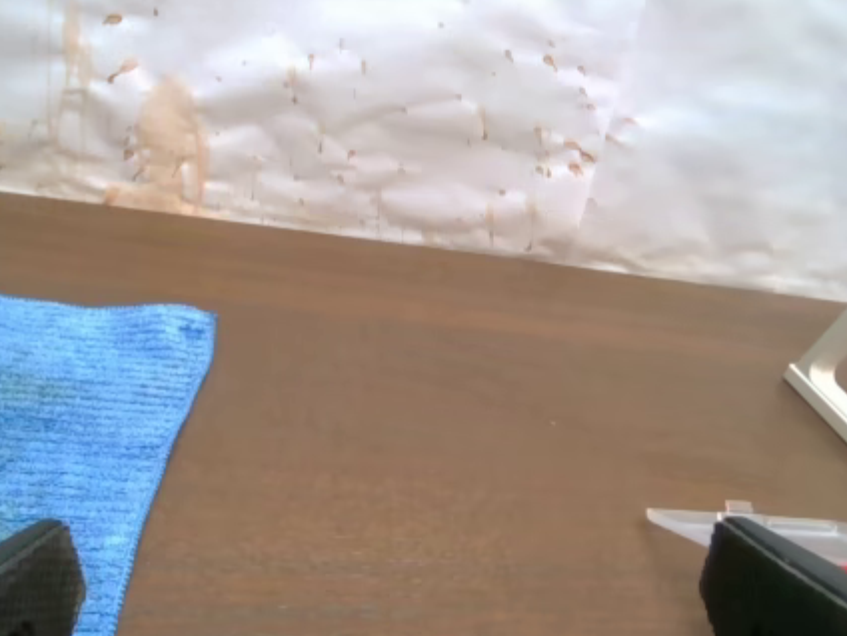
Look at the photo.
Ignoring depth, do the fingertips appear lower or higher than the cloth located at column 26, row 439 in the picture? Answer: lower
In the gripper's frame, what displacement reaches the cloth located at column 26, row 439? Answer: 19.1 cm left, then 12.7 cm down, then 18.5 cm forward
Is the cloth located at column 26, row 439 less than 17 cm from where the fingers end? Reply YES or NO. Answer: NO
